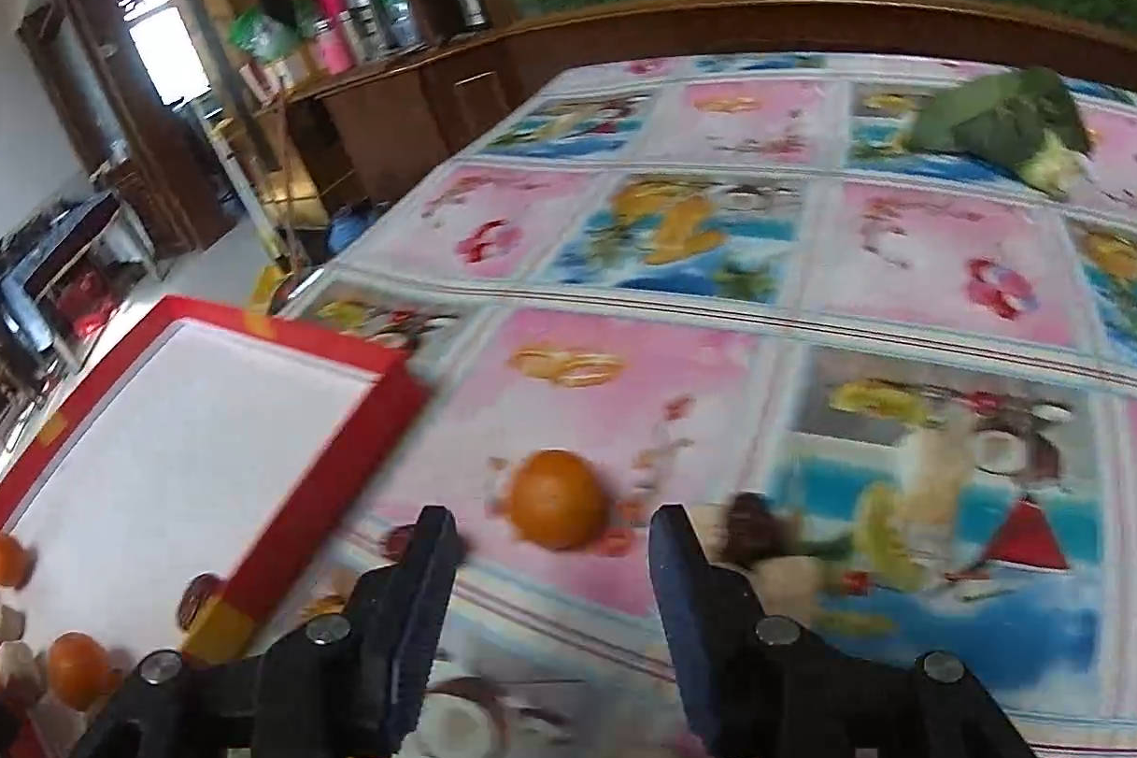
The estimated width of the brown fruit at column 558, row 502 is 3 cm.
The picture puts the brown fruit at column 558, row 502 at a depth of 17 cm.
